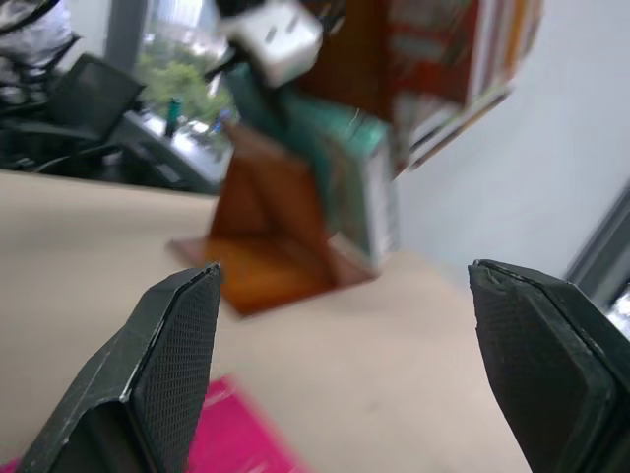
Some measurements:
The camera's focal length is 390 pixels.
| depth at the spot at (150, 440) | 6.2cm |
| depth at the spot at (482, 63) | 33.7cm |
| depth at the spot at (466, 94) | 34.7cm |
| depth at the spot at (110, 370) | 6.1cm |
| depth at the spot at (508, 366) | 7.9cm |
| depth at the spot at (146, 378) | 6.1cm |
